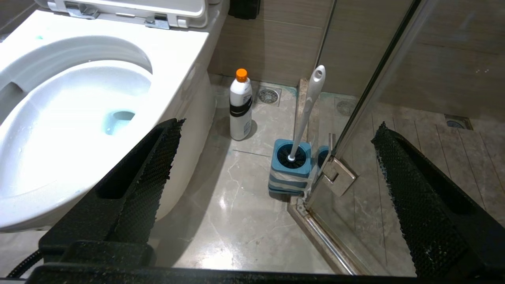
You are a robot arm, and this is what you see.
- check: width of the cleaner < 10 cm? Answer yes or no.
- yes
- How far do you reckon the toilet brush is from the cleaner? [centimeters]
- About 29 cm.
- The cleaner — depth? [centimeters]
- Looks like 75 cm.
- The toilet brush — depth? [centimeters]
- Looks like 50 cm.
